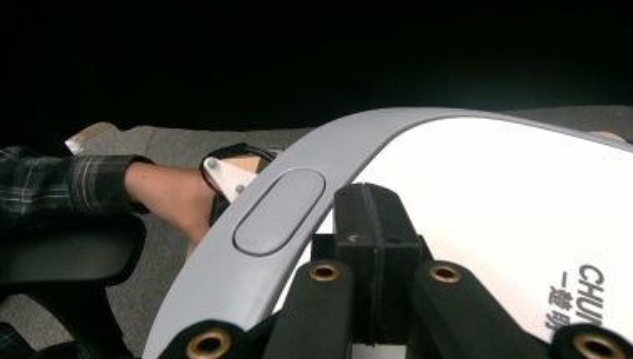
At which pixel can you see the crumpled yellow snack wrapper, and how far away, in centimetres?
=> No crumpled yellow snack wrapper in view, so I can't say.
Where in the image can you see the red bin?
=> I can't find the red bin in this picture.
Point to a grey push button.
=> (278, 212)
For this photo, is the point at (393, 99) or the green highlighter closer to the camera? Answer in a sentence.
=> I can't tell, because I don't see any green highlighter.
